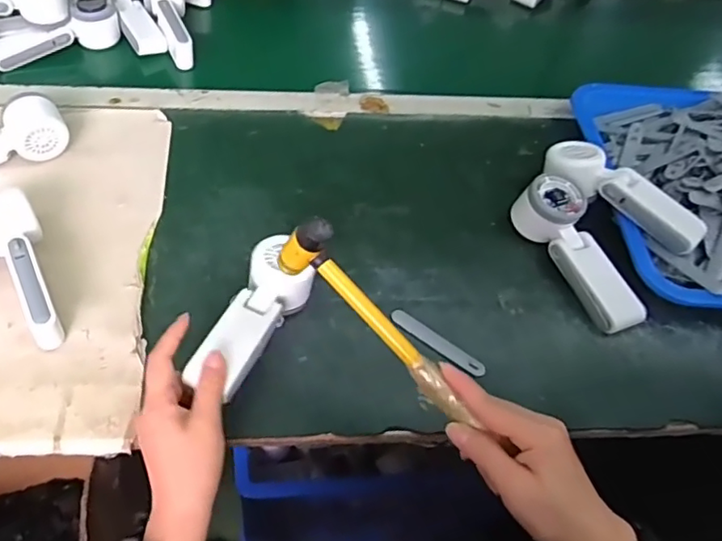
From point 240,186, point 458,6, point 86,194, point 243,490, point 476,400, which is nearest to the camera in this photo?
point 476,400

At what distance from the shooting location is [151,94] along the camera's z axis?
67.6 centimetres

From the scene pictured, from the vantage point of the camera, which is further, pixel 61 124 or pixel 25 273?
pixel 61 124

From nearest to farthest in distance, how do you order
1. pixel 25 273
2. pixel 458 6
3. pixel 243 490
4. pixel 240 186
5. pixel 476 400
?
pixel 476 400 → pixel 25 273 → pixel 240 186 → pixel 243 490 → pixel 458 6

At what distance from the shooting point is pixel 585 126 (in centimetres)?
72.4

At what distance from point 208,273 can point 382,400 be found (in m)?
0.207

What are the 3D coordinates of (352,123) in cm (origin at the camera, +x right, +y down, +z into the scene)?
(-1.3, -18.3, 70.5)

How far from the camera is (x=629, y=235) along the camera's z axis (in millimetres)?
631

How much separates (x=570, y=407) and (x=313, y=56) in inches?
59.45

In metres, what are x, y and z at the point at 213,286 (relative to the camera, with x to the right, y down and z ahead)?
(-0.145, 0.015, 0.536)

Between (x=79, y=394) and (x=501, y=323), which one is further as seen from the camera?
(x=501, y=323)

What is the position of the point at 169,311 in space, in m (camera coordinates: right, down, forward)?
(-0.180, 0.038, 0.510)

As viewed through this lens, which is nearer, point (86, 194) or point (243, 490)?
point (86, 194)

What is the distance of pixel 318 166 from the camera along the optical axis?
2.174ft

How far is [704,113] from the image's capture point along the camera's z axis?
2.479ft

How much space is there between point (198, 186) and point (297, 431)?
11.59 inches

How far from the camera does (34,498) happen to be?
0.905m

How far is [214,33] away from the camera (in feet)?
5.864

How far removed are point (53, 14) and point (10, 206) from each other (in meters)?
0.340

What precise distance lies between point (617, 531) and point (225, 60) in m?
1.806

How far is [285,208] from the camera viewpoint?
61.9 cm

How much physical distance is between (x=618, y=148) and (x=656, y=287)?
208 millimetres

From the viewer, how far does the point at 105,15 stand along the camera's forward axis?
70.6 cm
